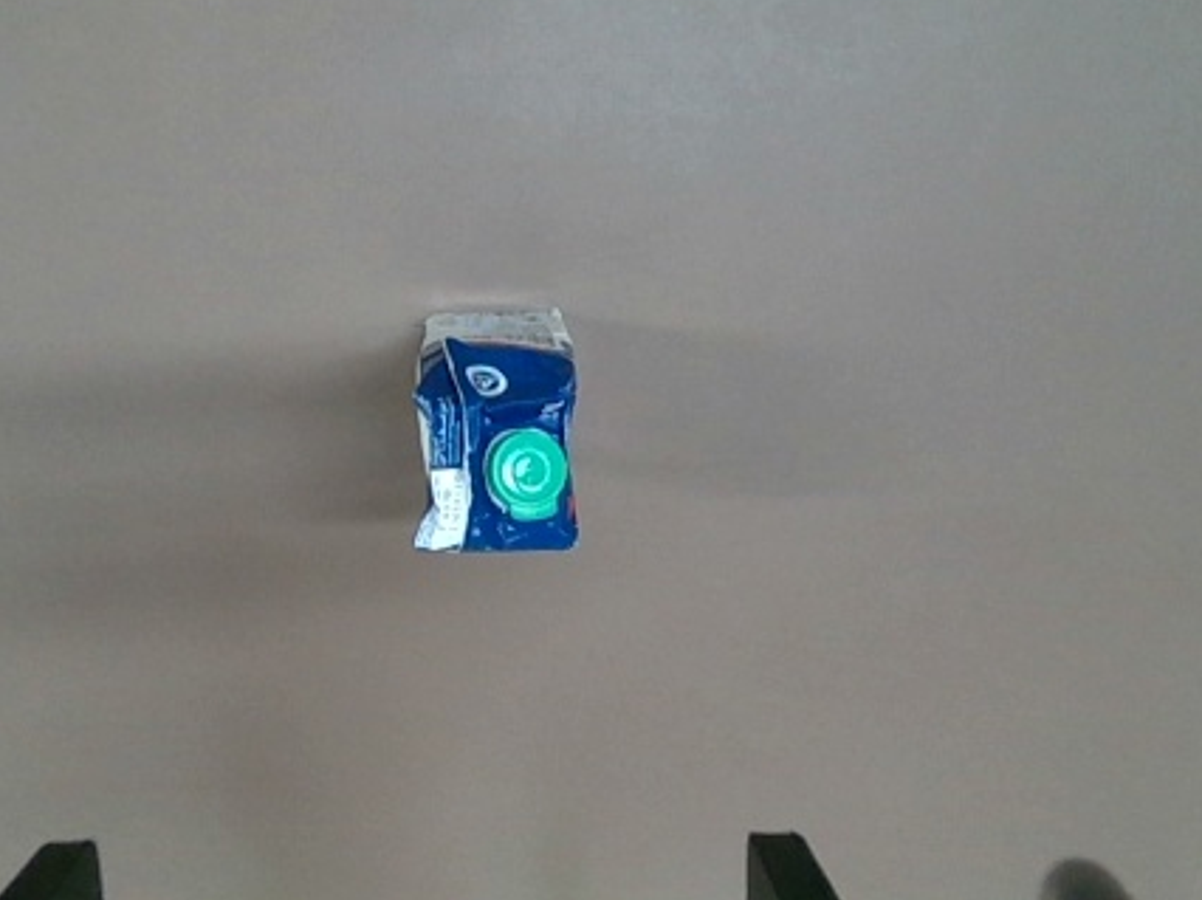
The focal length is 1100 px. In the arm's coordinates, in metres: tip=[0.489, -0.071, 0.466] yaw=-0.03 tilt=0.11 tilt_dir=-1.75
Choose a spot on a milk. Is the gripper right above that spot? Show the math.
Milk: pixel (498, 472)
Where the gripper would land: (474, 449)
Error right in the picture ≈ 0.009 m
Error up in the picture ≈ -0.010 m
Picture right, in the arm's axes = (cos(yaw), sin(yaw)) = (cos(-0.03), sin(-0.03)) = (1.000, -0.030)
Picture up, in the arm's axes = (-sin(yaw), cos(yaw)) = (0.030, 1.000)
Move = error right × picture right + error up × picture up = 0.009 × (1.000, -0.030) + (-0.010) × (0.030, 1.000) = (0.009, -0.010) m
New position = tip + move = (0.489, -0.071) + (0.009, -0.010) = (0.498, -0.081) m
Length of the move = √(0.009² + (-0.010)²) = 0.013 m
Lined up (within 0.02 m)? 0.013 < 0.02, so yes
